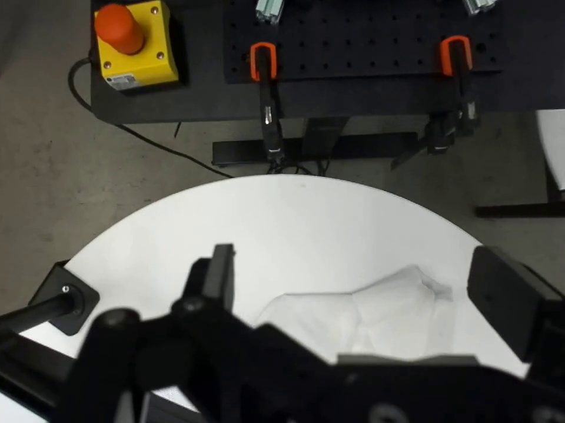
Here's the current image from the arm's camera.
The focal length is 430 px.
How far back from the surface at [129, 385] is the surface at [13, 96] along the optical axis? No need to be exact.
128 cm
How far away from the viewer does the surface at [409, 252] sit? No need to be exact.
63 cm
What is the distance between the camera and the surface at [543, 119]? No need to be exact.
90 cm
